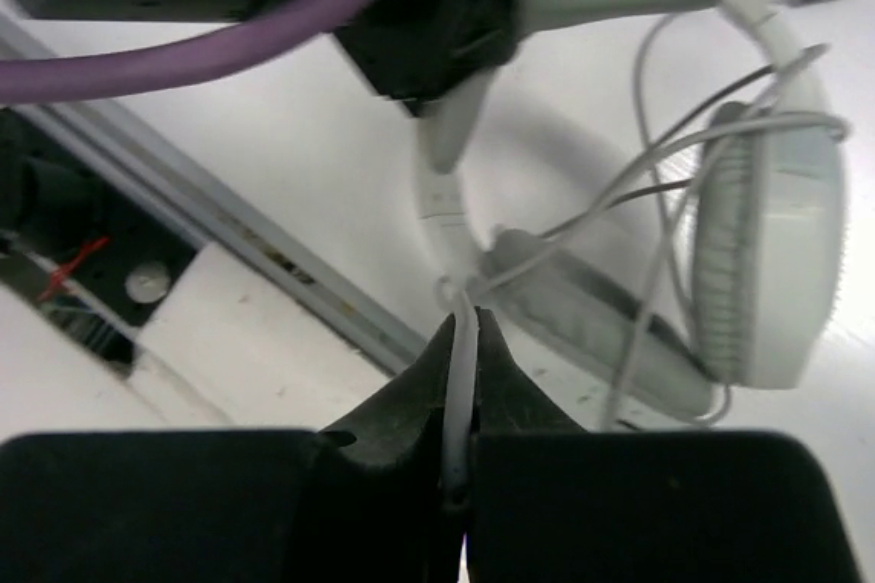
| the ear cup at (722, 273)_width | 2.1 cm |
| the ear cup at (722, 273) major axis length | 9.0 cm |
